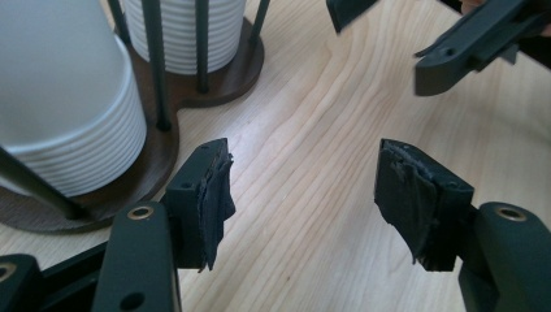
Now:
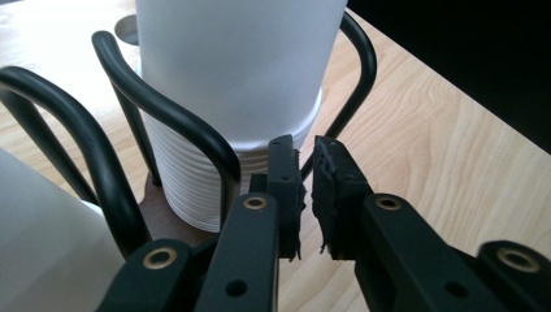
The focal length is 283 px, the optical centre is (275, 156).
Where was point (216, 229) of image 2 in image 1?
[191, 69]
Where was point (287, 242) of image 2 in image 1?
on the gripper
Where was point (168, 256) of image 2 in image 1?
on the gripper
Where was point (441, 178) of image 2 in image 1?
[378, 36]
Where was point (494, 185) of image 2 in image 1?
[421, 39]
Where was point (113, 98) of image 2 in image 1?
out of view
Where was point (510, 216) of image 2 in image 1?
hidden
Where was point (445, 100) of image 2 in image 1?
out of view
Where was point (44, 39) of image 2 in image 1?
out of view
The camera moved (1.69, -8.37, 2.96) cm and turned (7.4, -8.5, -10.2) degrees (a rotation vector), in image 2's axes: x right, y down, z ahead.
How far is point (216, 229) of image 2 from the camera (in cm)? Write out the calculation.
In image 1: (191, 69)
Lens distortion: small
With the camera's turn undone = (191, 69) rotated by (-7.4, 8.5, 10.2) degrees = (249, 100)
Parallax in y = 100 − 229 = -129 px
Pixels from centre = 100 − 156 = -56 px
Depth = (focal length × move down − pixels from centre × move ahead) / parallax = (283 × (-8.37) − (-56) × 2.96) / (-129) = (-2368.71 − (-165.76)) / (-129) = -2202.95 / (-129) = 17.1 cm
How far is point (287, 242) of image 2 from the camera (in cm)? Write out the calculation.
In image 1: it moves with the camera, so can't triangulate
Depth ≈ 7.9 cm
